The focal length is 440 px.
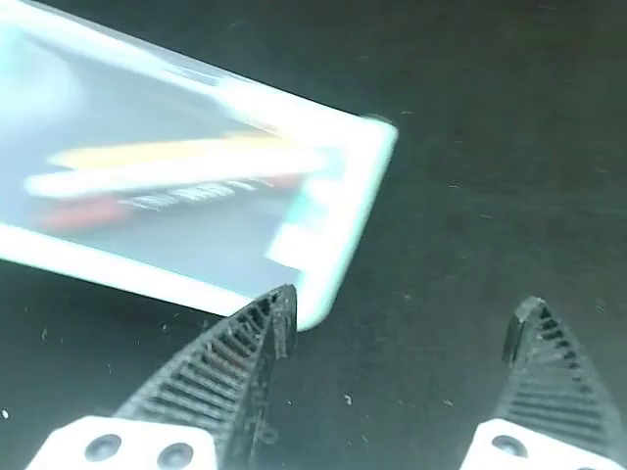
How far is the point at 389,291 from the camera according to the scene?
10.15 inches

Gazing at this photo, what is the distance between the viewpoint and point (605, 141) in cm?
25.8

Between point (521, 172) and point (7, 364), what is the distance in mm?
327

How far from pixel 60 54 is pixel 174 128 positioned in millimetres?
90

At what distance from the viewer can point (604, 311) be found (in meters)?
0.245

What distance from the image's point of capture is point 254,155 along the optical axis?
0.270 metres

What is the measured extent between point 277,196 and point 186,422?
0.192 metres

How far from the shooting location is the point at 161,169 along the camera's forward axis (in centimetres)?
27.1

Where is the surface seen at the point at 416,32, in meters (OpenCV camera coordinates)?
(0.056, -0.124, 0.272)

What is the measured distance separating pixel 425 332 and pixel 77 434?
203 millimetres

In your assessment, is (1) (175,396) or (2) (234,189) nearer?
(1) (175,396)

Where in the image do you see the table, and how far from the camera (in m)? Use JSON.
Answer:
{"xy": [490, 147], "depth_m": 0.263}

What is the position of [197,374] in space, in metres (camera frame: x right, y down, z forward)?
(-0.028, 0.030, 0.096)

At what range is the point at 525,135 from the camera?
26.2 cm

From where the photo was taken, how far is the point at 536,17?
269mm

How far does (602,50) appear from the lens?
0.268 meters

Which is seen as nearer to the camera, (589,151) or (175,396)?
(175,396)
